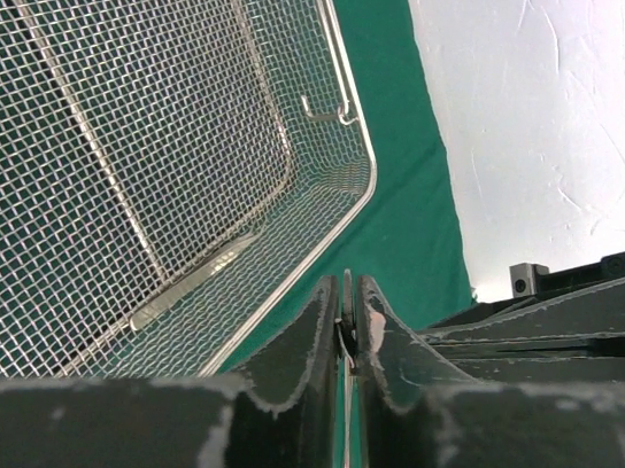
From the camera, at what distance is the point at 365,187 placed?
1.261ft

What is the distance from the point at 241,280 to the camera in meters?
0.32

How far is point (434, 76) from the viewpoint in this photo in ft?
2.21

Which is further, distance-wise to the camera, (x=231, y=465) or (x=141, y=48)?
(x=141, y=48)

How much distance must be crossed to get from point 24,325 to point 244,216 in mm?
156

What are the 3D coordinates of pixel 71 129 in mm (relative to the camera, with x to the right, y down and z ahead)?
(-121, -54, 260)

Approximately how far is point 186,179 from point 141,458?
30.3cm

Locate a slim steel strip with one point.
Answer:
(348, 330)

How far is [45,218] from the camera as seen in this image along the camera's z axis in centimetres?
25.0

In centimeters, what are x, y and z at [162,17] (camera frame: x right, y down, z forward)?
(-9.0, -13.2, 30.5)

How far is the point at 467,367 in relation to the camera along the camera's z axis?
157 mm

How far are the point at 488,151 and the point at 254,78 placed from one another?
0.43 meters

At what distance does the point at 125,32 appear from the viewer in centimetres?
28.5

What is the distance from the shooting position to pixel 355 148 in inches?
15.25

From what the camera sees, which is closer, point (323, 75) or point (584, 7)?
point (323, 75)

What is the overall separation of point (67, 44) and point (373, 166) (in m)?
0.22

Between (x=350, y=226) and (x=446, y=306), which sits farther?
(x=446, y=306)

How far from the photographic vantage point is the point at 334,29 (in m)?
0.34
